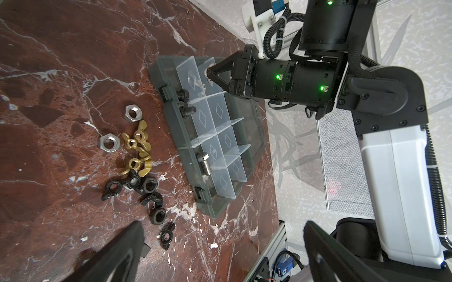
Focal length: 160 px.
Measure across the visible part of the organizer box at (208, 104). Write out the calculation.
Real size ≈ 30.2 cm
Opposite edges: (191, 56), (240, 190)
Apparent size = √((240 - 191)² + (190 - 56)²) = 143 px
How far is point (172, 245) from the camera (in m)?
0.29
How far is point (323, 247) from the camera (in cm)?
7.7
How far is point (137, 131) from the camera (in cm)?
25.0
